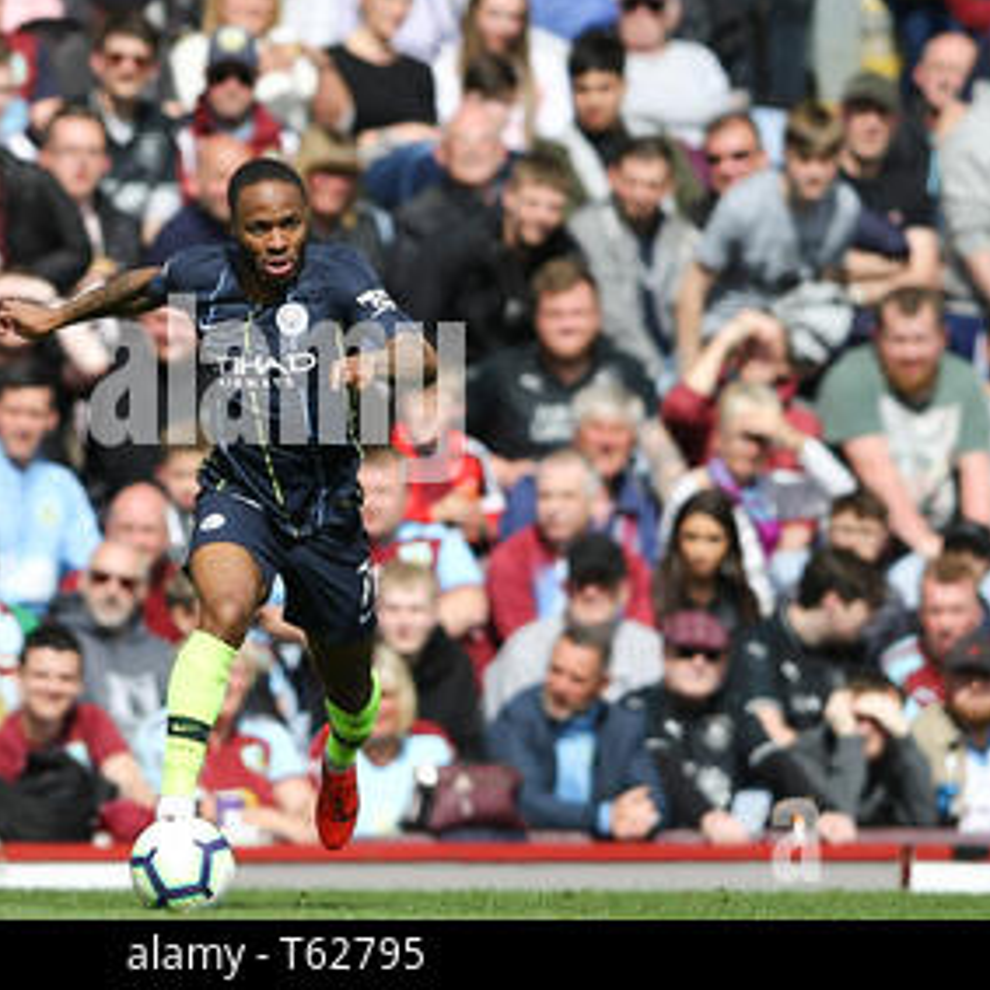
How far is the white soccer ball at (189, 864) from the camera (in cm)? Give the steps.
Edges: (129, 864), (236, 864)
Real size ≈ 29.8 cm
Size in pixels = 236 − 129 = 107 px
Focal length ≈ 3790 px
Depth = focal length × real size / size in pixels = 3790 × 29.8 / 107 = 1055.5 cm
